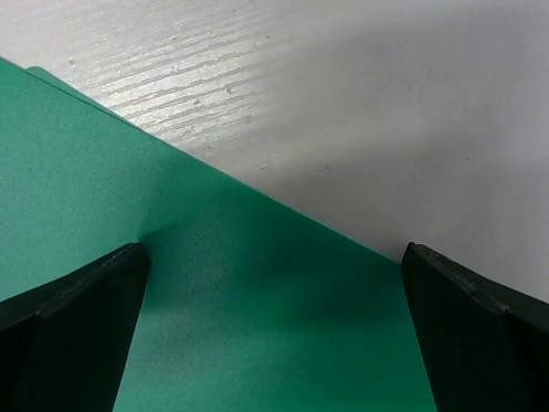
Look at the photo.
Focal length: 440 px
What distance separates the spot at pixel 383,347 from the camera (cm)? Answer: Approximately 15.3 cm.
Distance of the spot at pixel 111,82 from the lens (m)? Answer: Maybe 0.132 m.
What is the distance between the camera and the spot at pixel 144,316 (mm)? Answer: Looks like 150 mm.
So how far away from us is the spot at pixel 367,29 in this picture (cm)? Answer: Somewhere near 12.7 cm.
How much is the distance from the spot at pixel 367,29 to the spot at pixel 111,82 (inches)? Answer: Around 3.1 in.
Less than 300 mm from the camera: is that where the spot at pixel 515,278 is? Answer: Yes
